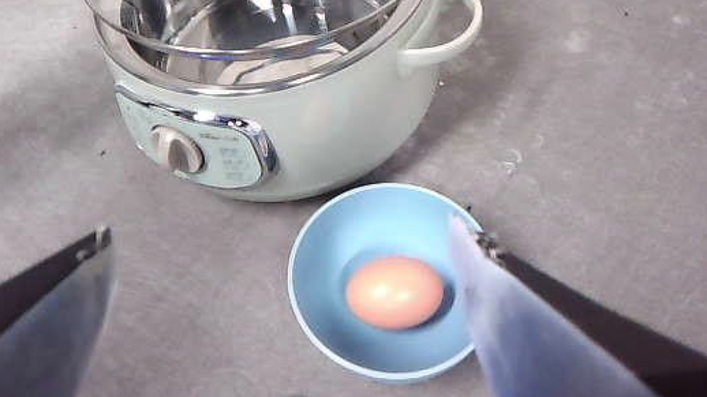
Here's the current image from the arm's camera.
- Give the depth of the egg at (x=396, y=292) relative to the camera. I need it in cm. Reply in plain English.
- In camera coordinates, the egg at (x=396, y=292) has a depth of 36.6 cm.
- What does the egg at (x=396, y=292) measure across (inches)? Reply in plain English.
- The egg at (x=396, y=292) is approximately 2.4 in in width.
